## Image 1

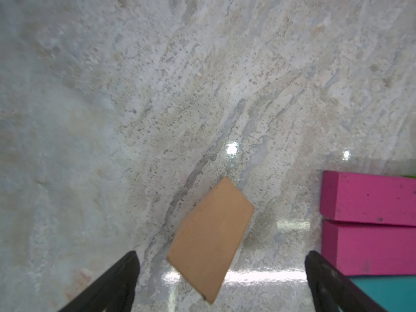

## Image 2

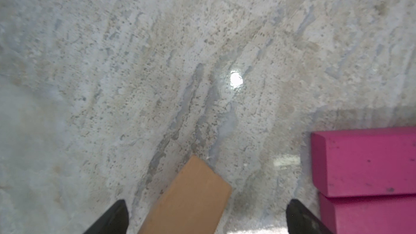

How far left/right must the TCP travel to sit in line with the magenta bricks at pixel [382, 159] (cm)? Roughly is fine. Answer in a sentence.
In the left-right direction, the magenta bricks at pixel [382, 159] are displaced from the claw by 9 cm to the right.
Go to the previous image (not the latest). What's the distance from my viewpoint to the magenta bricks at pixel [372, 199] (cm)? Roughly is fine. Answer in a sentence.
As far as I can tell, the magenta bricks at pixel [372, 199] are 11 cm from the camera.
